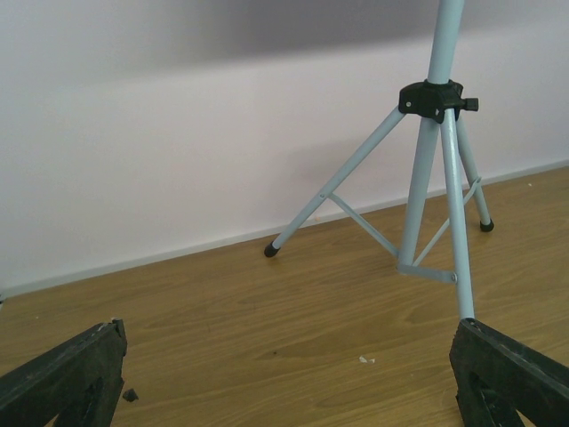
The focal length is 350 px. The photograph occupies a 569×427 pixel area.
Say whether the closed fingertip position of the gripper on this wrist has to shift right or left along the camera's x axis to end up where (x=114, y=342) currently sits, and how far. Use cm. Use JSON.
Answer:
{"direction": "left", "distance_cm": 4.5}

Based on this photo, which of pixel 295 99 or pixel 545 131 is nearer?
pixel 295 99

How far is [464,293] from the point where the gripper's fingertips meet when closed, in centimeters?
27.7

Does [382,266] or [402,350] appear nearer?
[402,350]

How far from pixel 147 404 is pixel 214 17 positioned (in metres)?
0.454

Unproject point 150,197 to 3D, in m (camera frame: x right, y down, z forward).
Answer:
(-0.201, -0.031, 0.528)

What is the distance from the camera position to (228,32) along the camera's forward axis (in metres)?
0.435

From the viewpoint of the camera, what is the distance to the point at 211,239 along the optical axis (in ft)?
1.968

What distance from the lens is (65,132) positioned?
446 millimetres

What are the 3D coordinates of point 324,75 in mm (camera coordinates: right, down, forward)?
(60, -204, 500)

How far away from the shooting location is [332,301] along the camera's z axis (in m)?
0.471

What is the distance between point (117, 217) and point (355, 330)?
0.383 metres

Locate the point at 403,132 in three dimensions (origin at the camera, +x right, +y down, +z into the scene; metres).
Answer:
(0.204, -0.144, 0.590)

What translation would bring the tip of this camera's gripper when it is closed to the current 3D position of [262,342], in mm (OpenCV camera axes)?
(-26, 120, 332)

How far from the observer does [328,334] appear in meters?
0.430

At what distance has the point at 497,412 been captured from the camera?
0.256 feet

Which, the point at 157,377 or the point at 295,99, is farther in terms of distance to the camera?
the point at 295,99

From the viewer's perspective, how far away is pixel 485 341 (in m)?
0.078

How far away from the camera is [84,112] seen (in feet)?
1.443

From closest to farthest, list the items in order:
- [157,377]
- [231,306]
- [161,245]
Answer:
[157,377] < [231,306] < [161,245]

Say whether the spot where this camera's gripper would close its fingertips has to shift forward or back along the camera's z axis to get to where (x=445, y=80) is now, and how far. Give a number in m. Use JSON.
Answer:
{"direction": "forward", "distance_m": 0.222}

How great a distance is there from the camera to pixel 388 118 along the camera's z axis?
35.6cm

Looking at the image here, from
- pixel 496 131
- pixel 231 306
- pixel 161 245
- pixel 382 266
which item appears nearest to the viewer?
pixel 231 306

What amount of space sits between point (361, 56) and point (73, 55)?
37.3 centimetres

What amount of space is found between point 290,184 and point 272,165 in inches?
1.92

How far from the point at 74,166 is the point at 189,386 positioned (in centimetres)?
32.7

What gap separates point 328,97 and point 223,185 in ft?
0.687
